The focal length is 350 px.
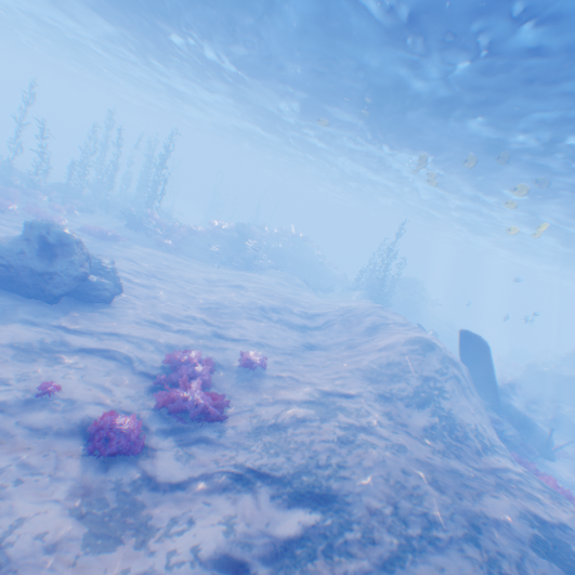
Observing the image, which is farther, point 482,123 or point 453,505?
point 482,123

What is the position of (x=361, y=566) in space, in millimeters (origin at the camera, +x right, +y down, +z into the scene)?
(1142, 4343, 5218)

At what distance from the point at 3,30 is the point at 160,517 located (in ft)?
190

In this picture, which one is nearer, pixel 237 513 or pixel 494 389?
pixel 237 513

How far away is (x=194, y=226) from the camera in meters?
29.0

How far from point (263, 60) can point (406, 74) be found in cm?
845

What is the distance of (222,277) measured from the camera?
2196 centimetres

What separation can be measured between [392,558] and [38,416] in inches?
279

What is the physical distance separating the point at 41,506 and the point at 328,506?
4.73 metres

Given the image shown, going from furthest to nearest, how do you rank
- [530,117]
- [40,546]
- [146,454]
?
[530,117], [146,454], [40,546]

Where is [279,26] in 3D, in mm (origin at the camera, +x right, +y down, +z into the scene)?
(-326, -11072, 15191)

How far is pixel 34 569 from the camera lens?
447 centimetres

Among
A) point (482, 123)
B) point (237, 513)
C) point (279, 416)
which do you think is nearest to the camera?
point (237, 513)

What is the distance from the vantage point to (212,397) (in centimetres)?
916

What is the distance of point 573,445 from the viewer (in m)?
21.3

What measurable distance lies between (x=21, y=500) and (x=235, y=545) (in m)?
3.40

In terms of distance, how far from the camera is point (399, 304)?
3754 centimetres

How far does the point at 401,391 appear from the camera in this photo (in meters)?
10.8

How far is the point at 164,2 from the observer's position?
688 inches

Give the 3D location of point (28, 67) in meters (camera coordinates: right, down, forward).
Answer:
(-49.12, -41.53, 67.15)

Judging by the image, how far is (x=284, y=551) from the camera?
17.7 feet

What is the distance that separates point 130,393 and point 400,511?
6652 mm

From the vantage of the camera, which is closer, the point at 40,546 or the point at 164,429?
the point at 40,546
